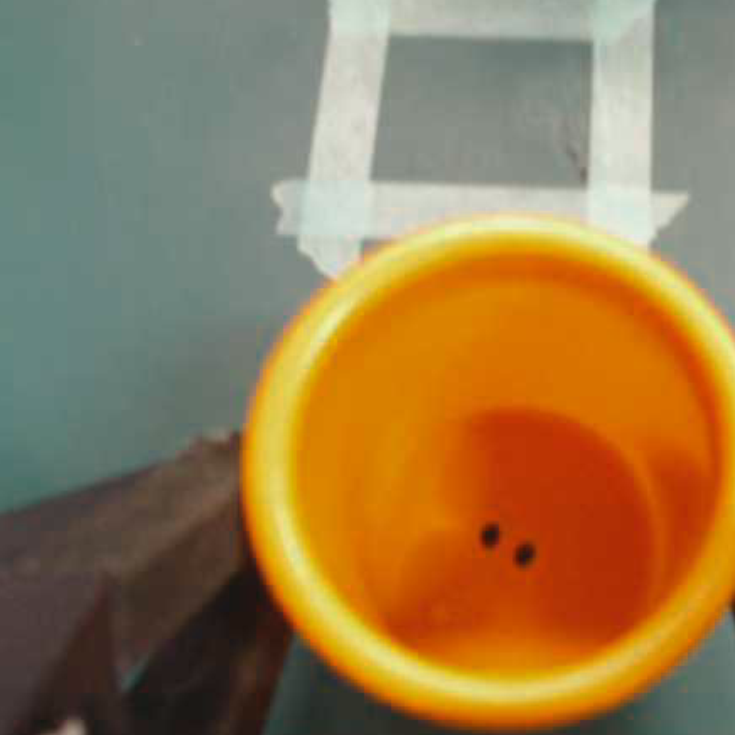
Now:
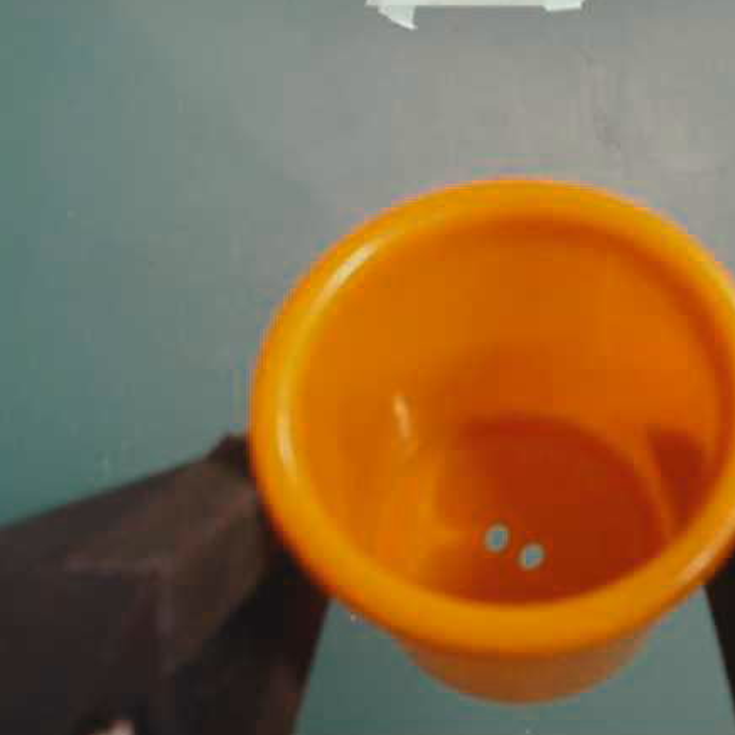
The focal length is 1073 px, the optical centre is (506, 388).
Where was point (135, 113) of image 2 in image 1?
out of view
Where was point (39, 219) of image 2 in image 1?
out of view
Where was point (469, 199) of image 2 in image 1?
moved
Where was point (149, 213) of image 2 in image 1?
out of view
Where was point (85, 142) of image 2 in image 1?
out of view
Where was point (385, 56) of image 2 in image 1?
hidden
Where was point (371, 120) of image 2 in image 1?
hidden
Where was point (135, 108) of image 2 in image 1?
out of view
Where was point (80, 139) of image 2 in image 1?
out of view
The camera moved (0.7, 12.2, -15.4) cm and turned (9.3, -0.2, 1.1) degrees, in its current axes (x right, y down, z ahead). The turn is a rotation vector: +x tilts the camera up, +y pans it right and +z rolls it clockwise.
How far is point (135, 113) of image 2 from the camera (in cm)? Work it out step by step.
In image 1: out of view, so can't triangulate
Depth by eye ≈ 31.9 cm
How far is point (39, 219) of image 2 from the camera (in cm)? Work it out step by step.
In image 1: out of view, so can't triangulate
Depth by eye ≈ 29.6 cm
